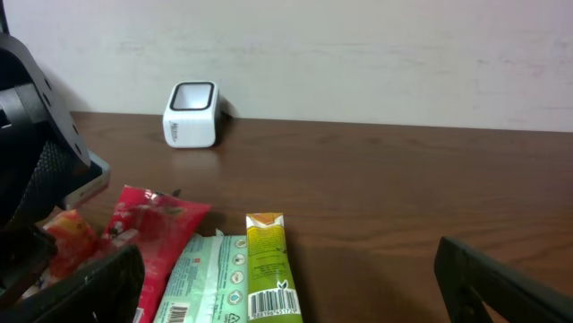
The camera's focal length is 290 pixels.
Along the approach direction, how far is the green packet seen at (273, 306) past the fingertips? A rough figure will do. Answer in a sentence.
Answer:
Along where the gripper points, the separation between its tips and the green packet seen at (273, 306) is 7 centimeters.
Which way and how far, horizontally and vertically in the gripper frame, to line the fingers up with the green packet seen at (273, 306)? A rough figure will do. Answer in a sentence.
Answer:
The alignment correction needed for the green packet seen at (273, 306) in the gripper frame is 1 centimeter left and 10 centimeters down.
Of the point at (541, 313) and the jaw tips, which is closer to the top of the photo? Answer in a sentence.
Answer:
The jaw tips are nearer the top of the photo than the point at (541, 313).
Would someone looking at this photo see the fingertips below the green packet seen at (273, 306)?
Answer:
No.
